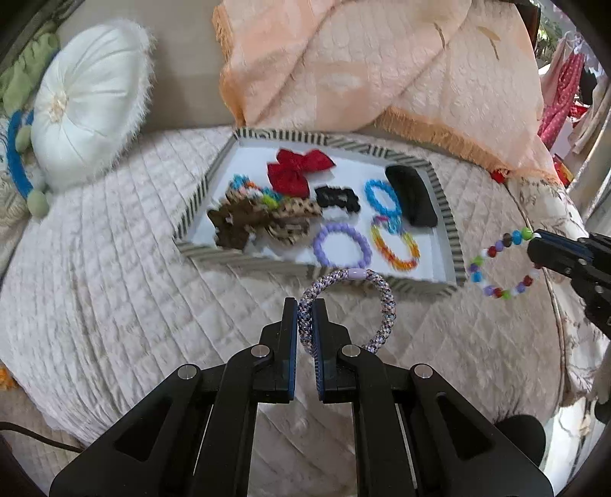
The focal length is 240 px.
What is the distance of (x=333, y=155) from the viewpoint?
0.357 m

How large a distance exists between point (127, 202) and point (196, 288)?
0.211m

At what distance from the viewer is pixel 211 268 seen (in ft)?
0.806

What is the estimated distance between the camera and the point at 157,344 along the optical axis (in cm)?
19.1

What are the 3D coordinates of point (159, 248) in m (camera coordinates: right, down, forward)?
(-0.177, -0.003, 0.254)

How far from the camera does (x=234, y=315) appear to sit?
0.722 feet

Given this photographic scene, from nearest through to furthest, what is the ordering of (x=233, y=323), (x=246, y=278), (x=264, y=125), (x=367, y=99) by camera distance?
1. (x=233, y=323)
2. (x=246, y=278)
3. (x=367, y=99)
4. (x=264, y=125)

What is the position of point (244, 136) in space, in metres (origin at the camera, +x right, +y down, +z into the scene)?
(-0.095, -0.187, 0.347)

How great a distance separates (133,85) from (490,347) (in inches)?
26.90

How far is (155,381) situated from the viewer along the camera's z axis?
169 millimetres

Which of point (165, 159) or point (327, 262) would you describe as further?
point (165, 159)

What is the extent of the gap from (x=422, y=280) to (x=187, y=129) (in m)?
0.531

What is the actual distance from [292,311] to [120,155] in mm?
455

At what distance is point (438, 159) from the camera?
16.18 inches

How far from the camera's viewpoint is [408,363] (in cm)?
20.0

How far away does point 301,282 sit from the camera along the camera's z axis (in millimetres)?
246

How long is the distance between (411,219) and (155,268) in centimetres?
32.1

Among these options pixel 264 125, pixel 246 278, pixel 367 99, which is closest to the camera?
pixel 246 278

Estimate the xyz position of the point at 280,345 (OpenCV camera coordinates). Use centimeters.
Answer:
(-0.8, 3.6, 8.4)

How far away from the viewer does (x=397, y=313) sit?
9.11 inches

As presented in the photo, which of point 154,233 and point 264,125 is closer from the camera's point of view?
point 154,233

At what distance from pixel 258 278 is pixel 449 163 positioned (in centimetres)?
45.0

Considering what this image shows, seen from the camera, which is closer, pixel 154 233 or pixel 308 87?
pixel 154 233
